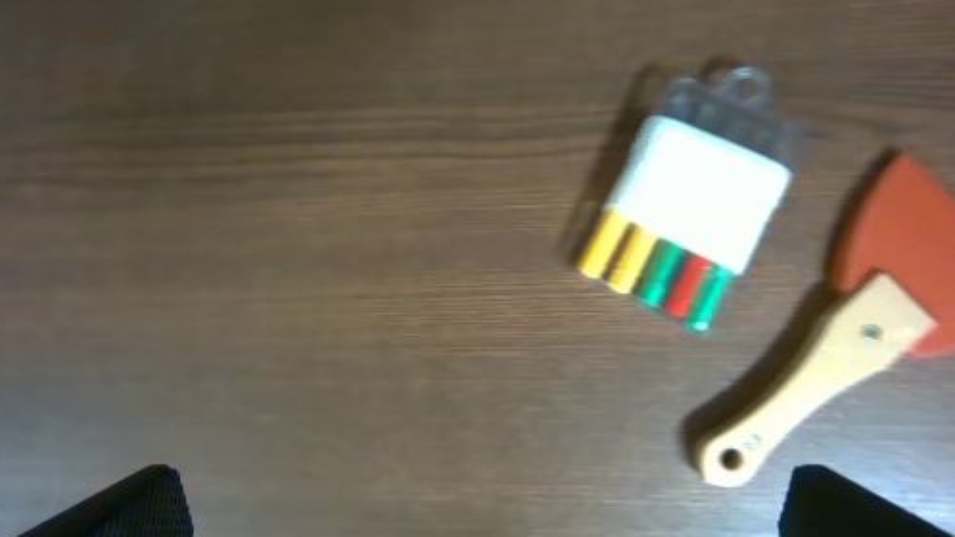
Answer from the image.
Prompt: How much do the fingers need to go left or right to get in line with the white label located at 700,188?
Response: 10.6 centimetres right to line up with the white label located at 700,188.

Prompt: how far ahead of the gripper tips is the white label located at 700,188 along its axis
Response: 21.5 centimetres along the approach axis.

